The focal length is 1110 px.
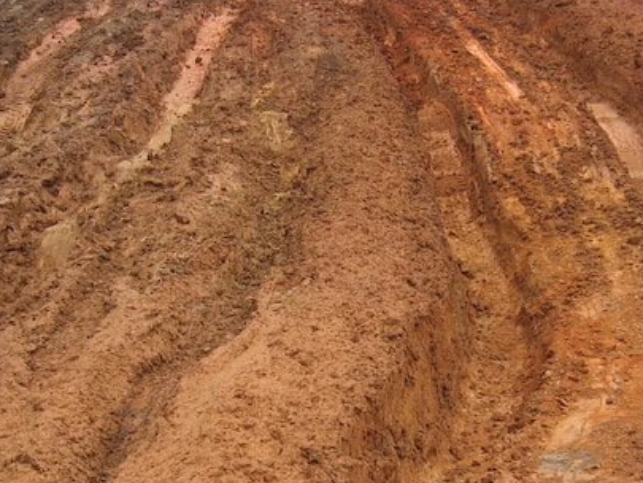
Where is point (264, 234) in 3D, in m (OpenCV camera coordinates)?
(-0.35, -0.05, 6.90)

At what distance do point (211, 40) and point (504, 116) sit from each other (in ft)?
9.05

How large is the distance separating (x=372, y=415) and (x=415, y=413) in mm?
388

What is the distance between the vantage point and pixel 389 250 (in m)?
6.58

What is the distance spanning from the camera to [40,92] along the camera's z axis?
8.47 m

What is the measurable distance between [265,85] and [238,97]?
0.33 metres

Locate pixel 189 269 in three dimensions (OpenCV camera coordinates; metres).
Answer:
(-0.75, 0.16, 6.43)

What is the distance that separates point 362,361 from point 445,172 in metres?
2.61

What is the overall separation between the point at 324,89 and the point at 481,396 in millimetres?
3542

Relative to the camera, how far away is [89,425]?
5.22m

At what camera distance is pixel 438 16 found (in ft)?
32.8

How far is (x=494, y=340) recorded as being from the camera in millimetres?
6283

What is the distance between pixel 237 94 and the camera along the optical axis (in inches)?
336

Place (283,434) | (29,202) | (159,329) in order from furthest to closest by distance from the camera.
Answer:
(29,202), (159,329), (283,434)

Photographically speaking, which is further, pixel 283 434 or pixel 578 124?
pixel 578 124

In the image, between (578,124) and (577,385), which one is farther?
(578,124)

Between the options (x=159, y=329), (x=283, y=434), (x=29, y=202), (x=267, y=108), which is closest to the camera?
(x=283, y=434)

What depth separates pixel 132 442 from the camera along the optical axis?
509 cm

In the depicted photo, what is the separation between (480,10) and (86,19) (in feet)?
11.9

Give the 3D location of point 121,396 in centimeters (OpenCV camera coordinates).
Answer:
(-96, 74, 545)

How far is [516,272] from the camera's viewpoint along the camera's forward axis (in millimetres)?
6691

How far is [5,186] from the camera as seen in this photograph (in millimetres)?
7143

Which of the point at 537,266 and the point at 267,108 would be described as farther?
the point at 267,108
